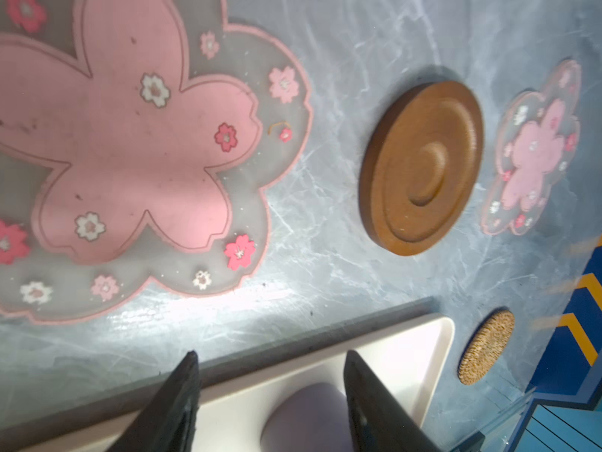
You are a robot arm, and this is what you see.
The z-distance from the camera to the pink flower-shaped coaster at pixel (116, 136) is four inches.
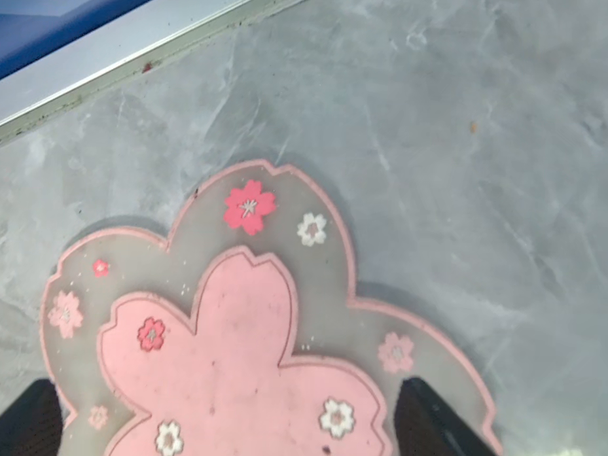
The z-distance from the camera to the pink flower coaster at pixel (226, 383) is six inches.
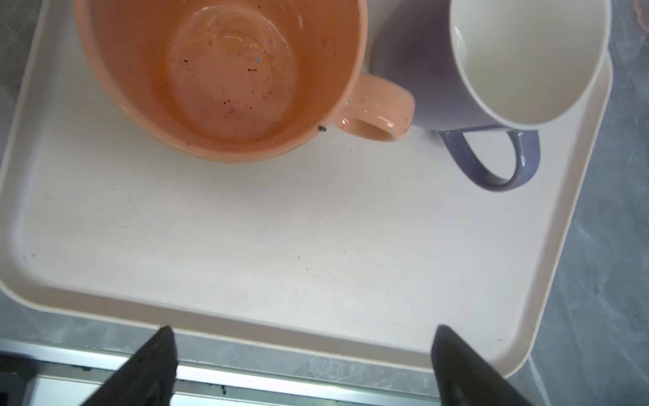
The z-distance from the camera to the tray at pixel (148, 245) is seven inches.
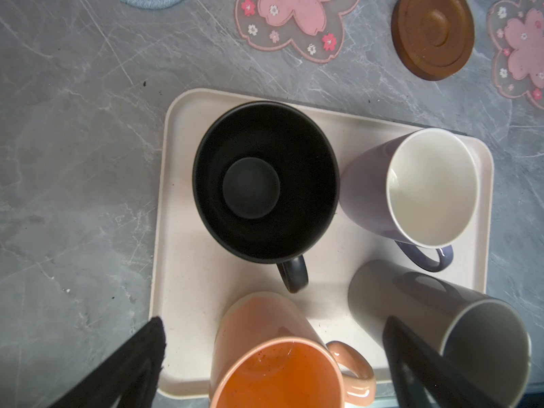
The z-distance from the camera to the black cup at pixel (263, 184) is nine inches.
